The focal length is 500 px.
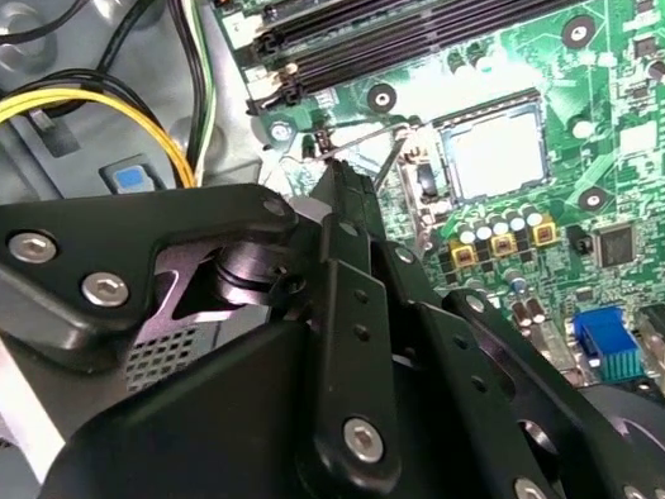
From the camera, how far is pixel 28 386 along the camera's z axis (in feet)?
0.22

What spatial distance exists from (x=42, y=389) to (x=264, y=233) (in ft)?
0.17

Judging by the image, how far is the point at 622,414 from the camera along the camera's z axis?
212 mm

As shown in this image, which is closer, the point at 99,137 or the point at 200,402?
the point at 200,402

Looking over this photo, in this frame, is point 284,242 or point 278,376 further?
point 284,242

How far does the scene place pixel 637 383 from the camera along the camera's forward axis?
213 mm

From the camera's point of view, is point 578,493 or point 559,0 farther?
point 559,0

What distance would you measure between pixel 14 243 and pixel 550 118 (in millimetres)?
198

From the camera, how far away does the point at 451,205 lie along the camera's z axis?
8.89 inches

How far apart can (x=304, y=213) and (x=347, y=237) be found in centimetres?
1.7

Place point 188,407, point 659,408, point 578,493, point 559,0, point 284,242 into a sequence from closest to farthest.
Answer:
point 188,407 < point 578,493 < point 284,242 < point 559,0 < point 659,408

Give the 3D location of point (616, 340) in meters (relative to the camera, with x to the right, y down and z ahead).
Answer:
(0.136, 0.043, 0.248)

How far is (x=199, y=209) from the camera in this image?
9.9 cm

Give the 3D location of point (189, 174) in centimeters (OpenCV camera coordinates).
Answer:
(-5.7, -3.0, 19.7)

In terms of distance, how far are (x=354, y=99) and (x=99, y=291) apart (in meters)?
0.15

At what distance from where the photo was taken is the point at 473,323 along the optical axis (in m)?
0.12

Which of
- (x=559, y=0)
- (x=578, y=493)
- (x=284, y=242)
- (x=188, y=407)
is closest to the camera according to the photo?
(x=188, y=407)

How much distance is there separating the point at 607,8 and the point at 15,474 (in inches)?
9.25

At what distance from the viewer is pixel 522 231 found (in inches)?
9.27

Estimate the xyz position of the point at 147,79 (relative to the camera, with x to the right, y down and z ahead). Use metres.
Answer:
(-0.078, -0.072, 0.204)

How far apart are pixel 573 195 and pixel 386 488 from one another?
0.656 ft

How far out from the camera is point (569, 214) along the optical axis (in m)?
0.23

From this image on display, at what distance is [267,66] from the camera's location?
0.597ft
